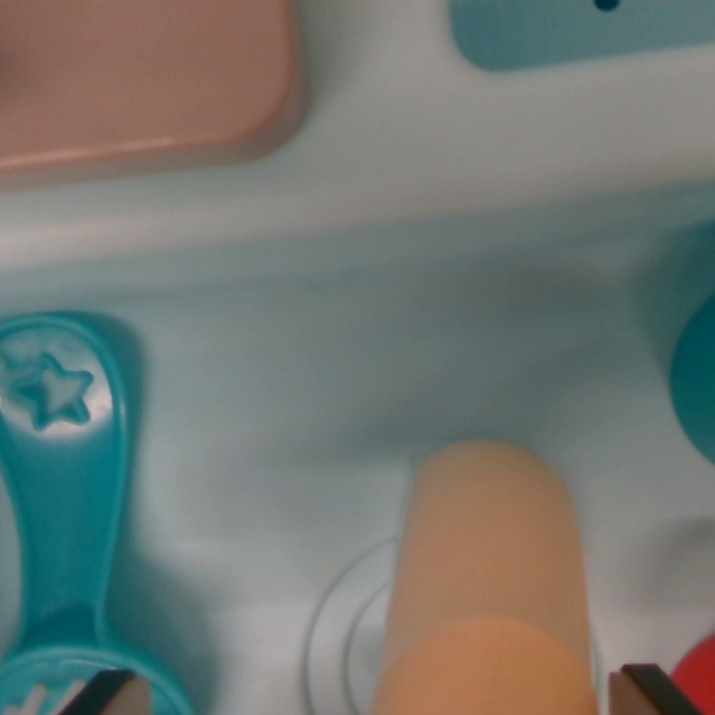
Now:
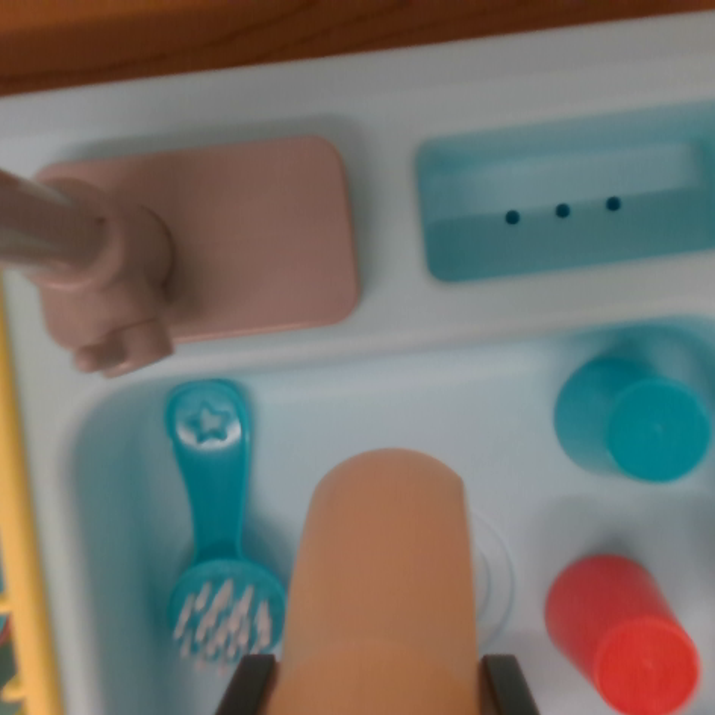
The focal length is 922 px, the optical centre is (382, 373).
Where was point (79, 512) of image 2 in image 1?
out of view
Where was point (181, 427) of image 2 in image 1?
[4, 397]
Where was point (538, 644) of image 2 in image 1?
out of view
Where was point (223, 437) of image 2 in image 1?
[82, 418]
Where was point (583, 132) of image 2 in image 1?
out of view
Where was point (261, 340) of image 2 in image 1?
[87, 193]
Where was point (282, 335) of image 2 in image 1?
[134, 182]
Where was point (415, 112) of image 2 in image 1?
out of view
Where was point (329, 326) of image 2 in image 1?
[239, 164]
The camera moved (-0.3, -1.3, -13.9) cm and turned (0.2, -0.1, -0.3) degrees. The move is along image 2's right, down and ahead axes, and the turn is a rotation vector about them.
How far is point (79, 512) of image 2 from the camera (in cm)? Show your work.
Same point in image 1: out of view, so can't triangulate
Depth ~ 26.7 cm
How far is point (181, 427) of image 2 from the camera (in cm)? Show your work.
Same point in image 1: (4, 397)
Lens distortion: small
With the camera's turn undone = (4, 397) rotated by (-0.2, 0.1, 0.3) degrees = (6, 398)
Disparity in x = 6 - 181 = -175 px
Pixels from centre = 6 - 382 = -376 px
Depth = (focal length * move right - pixels from centre * move ahead) / disparity = (922 * (-0.3) - (-376) * (-13.9)) / (-175) = (-276.6 - 5226.4) / (-175) = -5503 / (-175) = 31.4 cm
